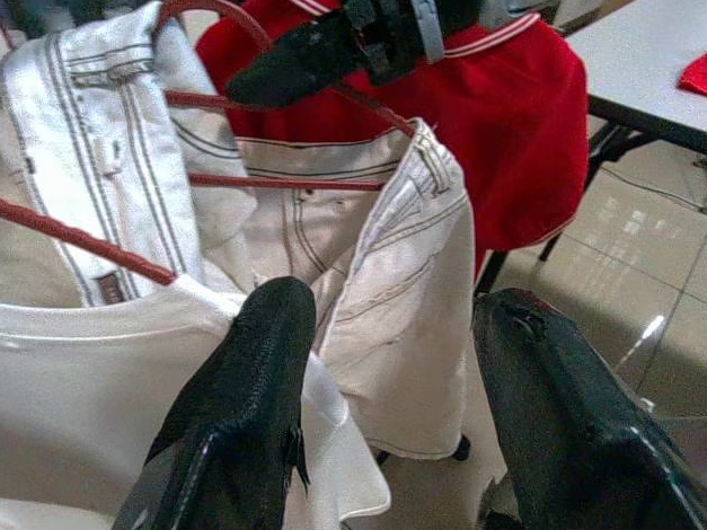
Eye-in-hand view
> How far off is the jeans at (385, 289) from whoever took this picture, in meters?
0.354 m
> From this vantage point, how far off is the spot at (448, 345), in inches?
18.2 in
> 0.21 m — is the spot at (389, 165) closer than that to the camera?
No
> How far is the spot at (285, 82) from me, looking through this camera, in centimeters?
24.8 cm
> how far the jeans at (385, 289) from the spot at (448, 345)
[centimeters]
14.3 cm
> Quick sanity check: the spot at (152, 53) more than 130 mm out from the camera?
Yes
